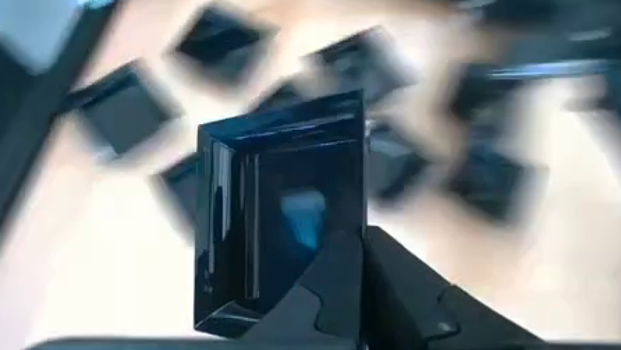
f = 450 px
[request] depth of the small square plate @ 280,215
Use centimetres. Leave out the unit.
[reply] 13.5
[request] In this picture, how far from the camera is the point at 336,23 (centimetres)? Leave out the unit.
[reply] 38.5
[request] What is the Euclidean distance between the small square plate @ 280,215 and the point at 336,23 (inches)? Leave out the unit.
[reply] 11.4
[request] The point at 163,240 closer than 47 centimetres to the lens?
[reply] yes
